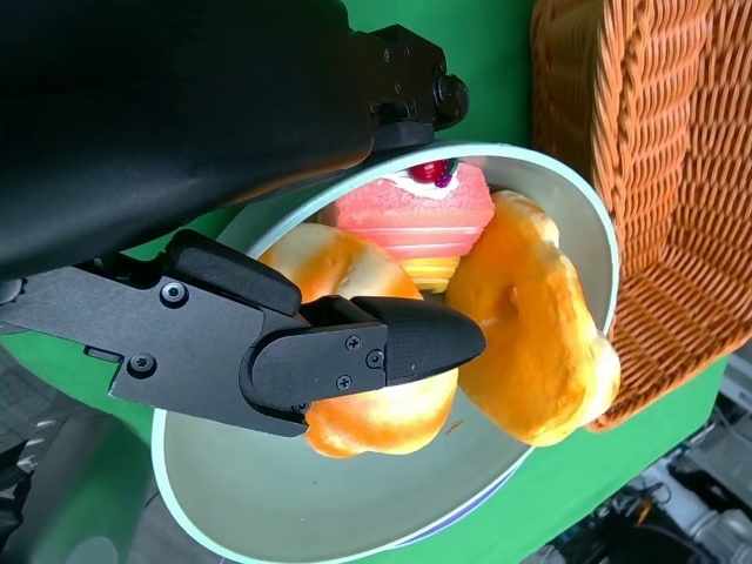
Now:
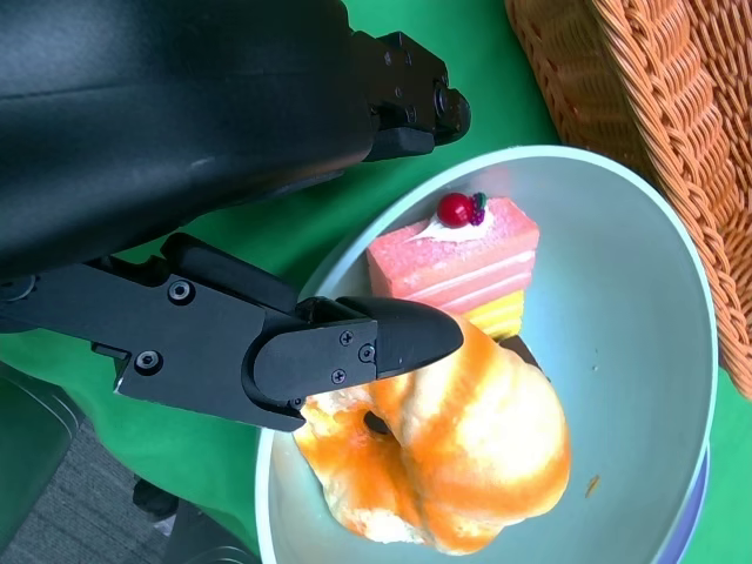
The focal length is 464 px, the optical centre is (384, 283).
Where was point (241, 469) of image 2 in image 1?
hidden
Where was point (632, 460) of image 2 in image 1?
[476, 454]
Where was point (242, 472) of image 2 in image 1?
hidden
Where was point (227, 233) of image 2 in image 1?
hidden
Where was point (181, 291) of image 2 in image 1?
on the gripper
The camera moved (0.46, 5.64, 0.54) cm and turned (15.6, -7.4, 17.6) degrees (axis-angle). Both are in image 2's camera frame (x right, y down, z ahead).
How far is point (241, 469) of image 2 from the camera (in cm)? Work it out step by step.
Match in image 1: hidden, so can't triangulate
Depth ~ 20.5 cm
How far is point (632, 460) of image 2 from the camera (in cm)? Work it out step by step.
Match in image 1: (476, 454)
Lens distortion: small
Without the rotation = (476, 454) rotated by (-15.6, 7.4, -17.6) degrees = (638, 572)
Shift in y = 572 - 460 = 112 px
Pixels from centre = 572 - 283 = 289 px
Depth = (focal length * move down - pixels from centre * move ahead) / shift = (464 * 5.64 - 289 * 0.54) / 112 = (2616.96 - 156.06) / 112 = 2460.9 / 112 = 22.0 cm
